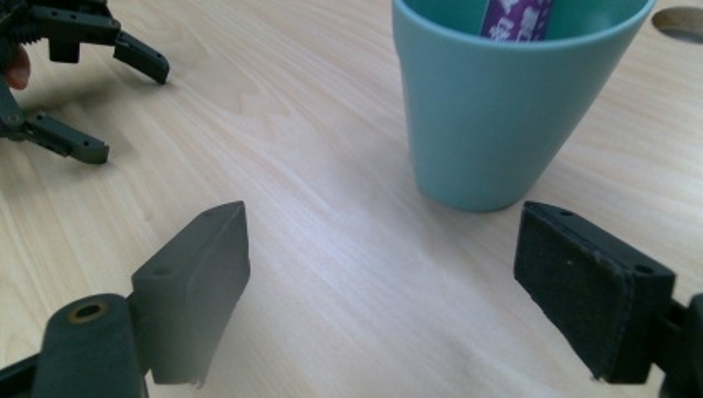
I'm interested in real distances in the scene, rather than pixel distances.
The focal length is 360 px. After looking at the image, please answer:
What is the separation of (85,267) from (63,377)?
0.598 feet

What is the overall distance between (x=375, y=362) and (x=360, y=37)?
0.819 feet

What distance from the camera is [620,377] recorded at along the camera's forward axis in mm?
68

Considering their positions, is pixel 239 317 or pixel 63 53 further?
pixel 63 53

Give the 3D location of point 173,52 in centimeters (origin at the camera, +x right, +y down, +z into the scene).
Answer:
(-15.8, -13.0, 31.9)

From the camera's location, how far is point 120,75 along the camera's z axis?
30.7 centimetres

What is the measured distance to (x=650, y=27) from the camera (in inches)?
10.33

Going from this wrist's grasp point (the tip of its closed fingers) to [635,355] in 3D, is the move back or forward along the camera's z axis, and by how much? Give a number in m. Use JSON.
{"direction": "back", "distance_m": 0.046}

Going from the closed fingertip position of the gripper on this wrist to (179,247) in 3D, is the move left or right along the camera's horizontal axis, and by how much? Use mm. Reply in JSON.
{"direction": "left", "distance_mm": 44}

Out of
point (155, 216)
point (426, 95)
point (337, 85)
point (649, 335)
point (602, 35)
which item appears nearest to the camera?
point (649, 335)

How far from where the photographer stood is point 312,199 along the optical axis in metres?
0.206

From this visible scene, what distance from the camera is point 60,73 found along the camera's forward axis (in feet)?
1.047

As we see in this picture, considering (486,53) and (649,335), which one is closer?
(649,335)

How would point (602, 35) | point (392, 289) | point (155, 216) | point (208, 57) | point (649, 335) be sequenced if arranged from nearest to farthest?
1. point (649, 335)
2. point (602, 35)
3. point (392, 289)
4. point (155, 216)
5. point (208, 57)

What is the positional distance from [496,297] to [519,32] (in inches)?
4.39

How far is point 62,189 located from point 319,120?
0.565 feet

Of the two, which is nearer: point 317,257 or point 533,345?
point 533,345

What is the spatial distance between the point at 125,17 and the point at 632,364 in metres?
0.472

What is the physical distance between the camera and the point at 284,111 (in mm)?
253

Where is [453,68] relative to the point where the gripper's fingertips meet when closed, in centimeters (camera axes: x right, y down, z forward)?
(2.5, -4.9, 0.6)

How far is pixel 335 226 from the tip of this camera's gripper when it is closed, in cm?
8.3

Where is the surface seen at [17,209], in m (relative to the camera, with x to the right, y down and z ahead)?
(-0.209, 0.007, 0.224)

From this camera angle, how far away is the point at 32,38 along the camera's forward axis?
0.241 meters

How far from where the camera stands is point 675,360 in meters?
0.060

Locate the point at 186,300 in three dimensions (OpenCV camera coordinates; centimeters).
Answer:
(-2.9, 1.8, 6.4)

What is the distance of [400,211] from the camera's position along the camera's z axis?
19.5cm

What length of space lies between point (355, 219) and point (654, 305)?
141mm
